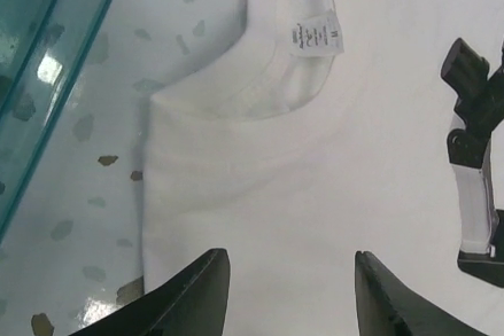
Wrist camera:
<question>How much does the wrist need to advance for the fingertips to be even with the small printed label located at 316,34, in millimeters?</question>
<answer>163</answer>
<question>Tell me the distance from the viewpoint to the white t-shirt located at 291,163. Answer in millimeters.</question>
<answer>263</answer>
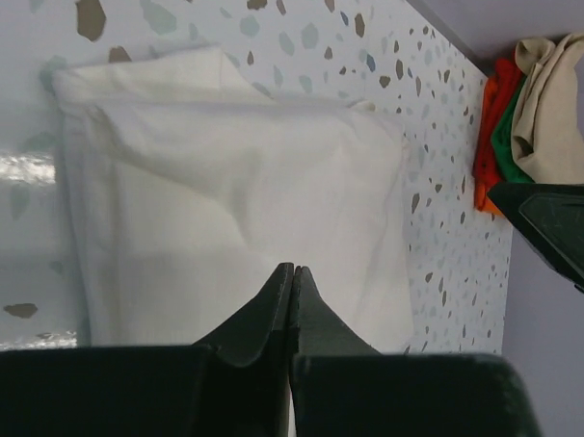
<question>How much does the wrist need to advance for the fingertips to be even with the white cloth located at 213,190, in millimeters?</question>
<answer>54</answer>
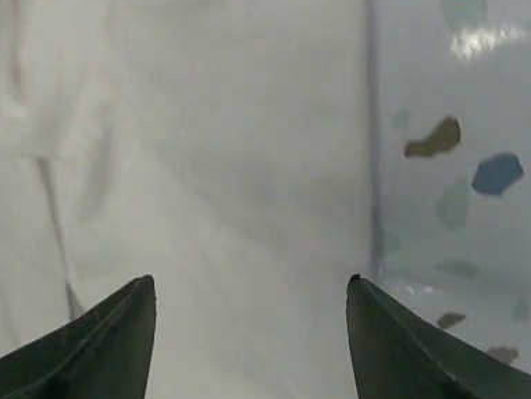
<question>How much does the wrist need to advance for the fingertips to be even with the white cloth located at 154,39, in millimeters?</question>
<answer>107</answer>
